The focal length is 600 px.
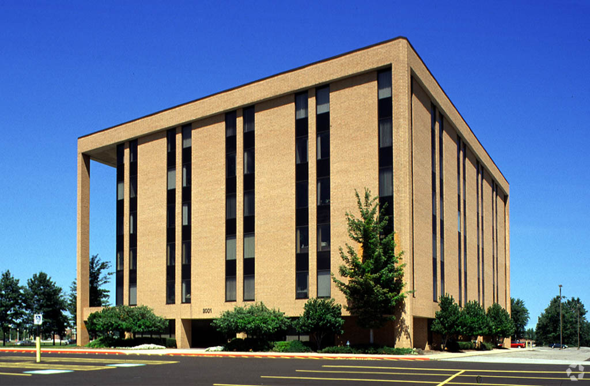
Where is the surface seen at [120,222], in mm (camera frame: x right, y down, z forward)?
(-17308, 2880, 59781)

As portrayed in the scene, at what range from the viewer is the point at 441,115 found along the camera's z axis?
52812 millimetres

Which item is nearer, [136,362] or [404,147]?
[136,362]

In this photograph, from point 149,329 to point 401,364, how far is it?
2827 cm

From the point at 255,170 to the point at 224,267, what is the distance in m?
8.51

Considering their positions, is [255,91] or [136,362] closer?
[136,362]

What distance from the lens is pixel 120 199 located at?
6025 cm

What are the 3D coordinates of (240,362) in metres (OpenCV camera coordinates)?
(-2.80, 8.68, 31.02)

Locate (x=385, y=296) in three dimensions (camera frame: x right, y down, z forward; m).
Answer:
(5.91, 6.77, 39.56)

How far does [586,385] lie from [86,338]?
5083 centimetres

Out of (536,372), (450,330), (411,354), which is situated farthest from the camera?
(450,330)

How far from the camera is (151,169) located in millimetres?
57125

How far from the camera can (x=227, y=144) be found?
52000mm

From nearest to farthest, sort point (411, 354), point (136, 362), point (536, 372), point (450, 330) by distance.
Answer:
point (536, 372) < point (136, 362) < point (411, 354) < point (450, 330)

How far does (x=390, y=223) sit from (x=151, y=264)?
24249mm

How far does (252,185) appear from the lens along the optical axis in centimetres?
4953

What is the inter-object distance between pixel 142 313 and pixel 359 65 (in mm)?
27401

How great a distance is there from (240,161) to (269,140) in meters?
3.29

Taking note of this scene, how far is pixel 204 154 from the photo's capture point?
53.4 m

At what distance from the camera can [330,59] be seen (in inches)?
1811

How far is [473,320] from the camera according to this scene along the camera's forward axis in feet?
162

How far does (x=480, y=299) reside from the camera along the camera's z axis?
64.9 m

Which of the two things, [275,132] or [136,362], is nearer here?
[136,362]
